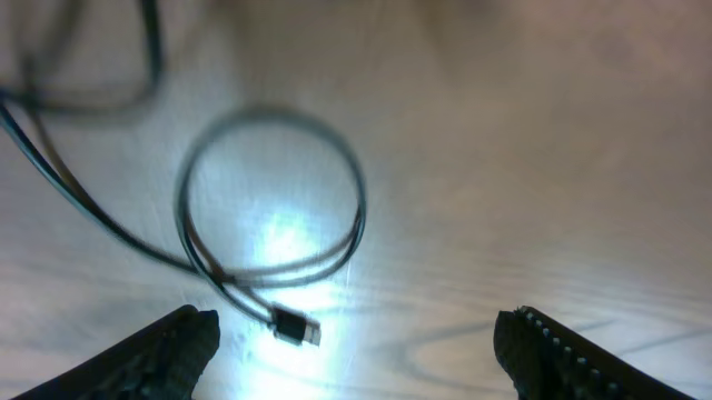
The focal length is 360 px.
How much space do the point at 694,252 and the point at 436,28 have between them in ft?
0.907

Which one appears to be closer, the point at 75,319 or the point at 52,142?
the point at 52,142

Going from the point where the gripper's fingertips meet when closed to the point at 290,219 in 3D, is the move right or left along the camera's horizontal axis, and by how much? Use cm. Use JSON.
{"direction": "left", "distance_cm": 3.7}

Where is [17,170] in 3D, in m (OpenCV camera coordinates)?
(-0.160, -0.014, 0.167)

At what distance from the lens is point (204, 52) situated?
0.538 ft

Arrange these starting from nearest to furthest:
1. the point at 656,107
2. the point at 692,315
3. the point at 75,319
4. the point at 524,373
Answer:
the point at 524,373 → the point at 75,319 → the point at 656,107 → the point at 692,315

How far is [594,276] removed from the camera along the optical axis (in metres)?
0.268

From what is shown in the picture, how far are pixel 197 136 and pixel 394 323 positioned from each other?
17.1 cm

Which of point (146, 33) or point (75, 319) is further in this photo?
point (75, 319)

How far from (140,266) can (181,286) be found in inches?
0.96

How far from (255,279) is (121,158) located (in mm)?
95

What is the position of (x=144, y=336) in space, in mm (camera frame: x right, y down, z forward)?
(-44, 28, 74)

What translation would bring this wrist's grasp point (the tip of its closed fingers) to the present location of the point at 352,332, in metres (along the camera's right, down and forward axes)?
(-0.004, 0.055, 0.148)

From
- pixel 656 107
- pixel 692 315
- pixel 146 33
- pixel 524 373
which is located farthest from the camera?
pixel 692 315

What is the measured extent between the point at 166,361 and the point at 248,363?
17.7 centimetres

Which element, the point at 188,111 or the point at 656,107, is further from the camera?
the point at 656,107

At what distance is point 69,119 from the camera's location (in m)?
0.164

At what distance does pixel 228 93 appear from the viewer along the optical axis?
6.78 inches

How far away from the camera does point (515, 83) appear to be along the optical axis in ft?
0.652

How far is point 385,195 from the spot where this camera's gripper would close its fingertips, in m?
0.120

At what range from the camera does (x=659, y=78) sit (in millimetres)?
215

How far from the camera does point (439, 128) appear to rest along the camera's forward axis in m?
0.200

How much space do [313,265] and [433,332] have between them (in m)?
0.106

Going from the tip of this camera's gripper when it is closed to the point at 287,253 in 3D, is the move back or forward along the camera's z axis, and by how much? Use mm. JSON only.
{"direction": "forward", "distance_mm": 116}

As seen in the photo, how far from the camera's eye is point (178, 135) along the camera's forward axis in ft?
0.574

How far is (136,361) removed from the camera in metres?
0.068

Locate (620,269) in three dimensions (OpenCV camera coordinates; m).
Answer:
(0.198, 0.052, 0.271)
